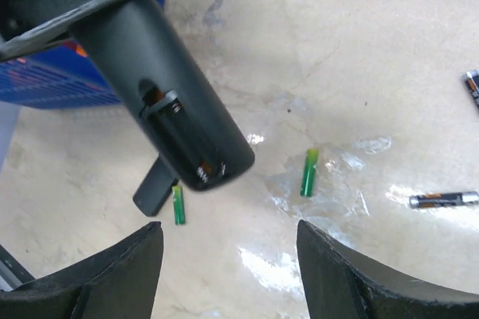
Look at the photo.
Input: A mislabeled point sits on the small green cylinder near [312, 154] although it was supposed to mark the battery near [453, 199]. Is the mistake an offset to the left or right? Return JSON.
Output: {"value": "left"}
Input: Someone facing the camera is told to glance toward the battery near [453, 199]. With 12 o'clock straight ahead, should they glance nearer 3 o'clock or 9 o'clock? Return JSON.
Output: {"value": "9 o'clock"}
